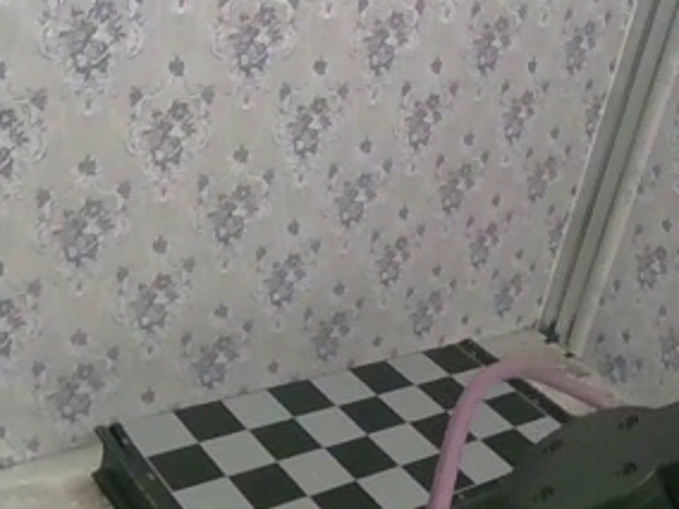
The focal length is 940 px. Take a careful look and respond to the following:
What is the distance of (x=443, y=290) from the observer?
0.906m

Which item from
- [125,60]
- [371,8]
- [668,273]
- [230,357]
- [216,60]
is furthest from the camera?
[668,273]

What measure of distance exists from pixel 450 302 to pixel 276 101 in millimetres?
317

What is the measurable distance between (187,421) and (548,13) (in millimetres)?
463

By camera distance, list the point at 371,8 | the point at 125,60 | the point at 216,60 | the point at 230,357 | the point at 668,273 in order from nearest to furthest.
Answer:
the point at 125,60, the point at 216,60, the point at 371,8, the point at 230,357, the point at 668,273

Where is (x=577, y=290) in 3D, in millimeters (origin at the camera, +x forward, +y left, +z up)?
(1003, -257, -39)

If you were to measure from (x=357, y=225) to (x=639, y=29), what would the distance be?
34.4cm

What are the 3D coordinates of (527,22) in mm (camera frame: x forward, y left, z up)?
(813, -161, 198)

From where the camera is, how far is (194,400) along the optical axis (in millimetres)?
769

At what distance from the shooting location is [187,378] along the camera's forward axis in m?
0.755

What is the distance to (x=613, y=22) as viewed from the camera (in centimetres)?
88.0

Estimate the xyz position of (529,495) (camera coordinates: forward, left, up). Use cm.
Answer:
(28.7, -6.0, -7.6)

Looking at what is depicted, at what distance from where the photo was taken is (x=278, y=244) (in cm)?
75.1

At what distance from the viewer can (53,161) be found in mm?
608

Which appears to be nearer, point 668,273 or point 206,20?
point 206,20

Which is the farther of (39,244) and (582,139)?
(582,139)

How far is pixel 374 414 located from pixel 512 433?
4.37 inches

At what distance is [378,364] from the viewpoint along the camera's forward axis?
2.584 feet

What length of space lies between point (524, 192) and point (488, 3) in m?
0.209

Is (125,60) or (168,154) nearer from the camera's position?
(125,60)

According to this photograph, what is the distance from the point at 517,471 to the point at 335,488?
0.345 meters

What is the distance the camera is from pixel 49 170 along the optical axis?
61.0 cm

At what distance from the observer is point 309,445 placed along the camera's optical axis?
0.670 metres
